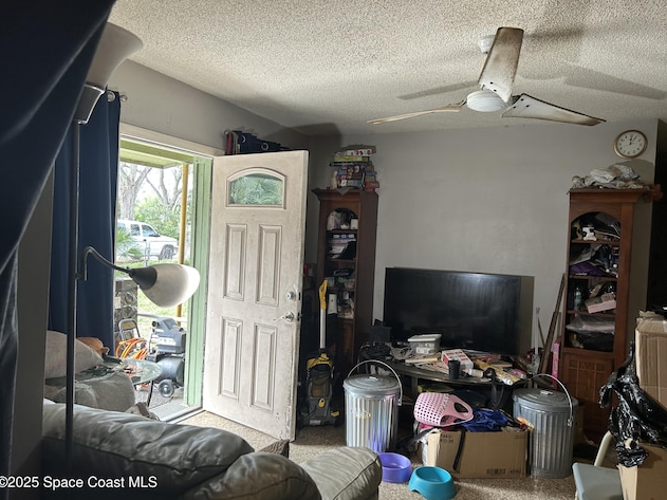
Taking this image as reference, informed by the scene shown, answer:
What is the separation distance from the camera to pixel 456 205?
13.3ft

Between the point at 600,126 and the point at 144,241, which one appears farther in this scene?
the point at 144,241

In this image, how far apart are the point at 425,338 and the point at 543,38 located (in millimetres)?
2320

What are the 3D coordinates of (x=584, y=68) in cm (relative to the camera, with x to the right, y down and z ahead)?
(139, -101, 251)

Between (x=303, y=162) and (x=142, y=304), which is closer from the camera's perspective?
(x=303, y=162)

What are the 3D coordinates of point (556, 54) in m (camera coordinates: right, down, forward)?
(1.15, -1.01, 2.34)

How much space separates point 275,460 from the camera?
3.29 feet

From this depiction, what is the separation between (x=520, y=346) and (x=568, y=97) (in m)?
1.96

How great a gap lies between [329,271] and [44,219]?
3291 millimetres

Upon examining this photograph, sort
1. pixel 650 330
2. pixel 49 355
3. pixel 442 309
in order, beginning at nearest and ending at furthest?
pixel 650 330 → pixel 49 355 → pixel 442 309

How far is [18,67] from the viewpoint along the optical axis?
548 millimetres

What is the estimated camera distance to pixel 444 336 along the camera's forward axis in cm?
382

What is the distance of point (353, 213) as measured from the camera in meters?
4.12

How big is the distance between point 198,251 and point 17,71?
10.5 feet

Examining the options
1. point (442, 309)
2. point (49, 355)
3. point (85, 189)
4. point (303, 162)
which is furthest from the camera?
point (442, 309)

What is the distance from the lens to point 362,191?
13.0ft

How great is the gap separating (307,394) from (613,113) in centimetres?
306

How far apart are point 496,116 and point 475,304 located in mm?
1512

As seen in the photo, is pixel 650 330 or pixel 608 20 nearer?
pixel 650 330

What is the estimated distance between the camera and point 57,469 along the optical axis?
3.29 ft

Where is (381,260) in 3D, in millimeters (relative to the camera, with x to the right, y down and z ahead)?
(455, 102, 4343)

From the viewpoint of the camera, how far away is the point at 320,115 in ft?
12.7

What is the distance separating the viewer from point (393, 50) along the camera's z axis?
2.39 meters
